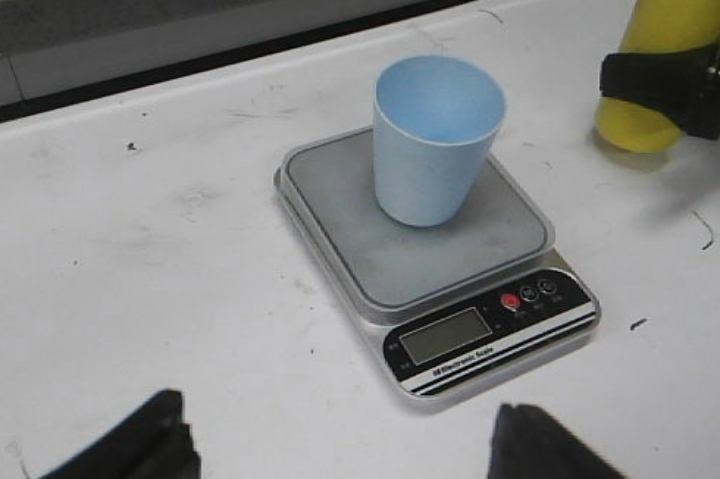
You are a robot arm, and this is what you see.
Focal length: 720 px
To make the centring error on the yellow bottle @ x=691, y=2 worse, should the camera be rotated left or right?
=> left
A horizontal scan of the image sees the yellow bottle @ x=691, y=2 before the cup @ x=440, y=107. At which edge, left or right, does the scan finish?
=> left
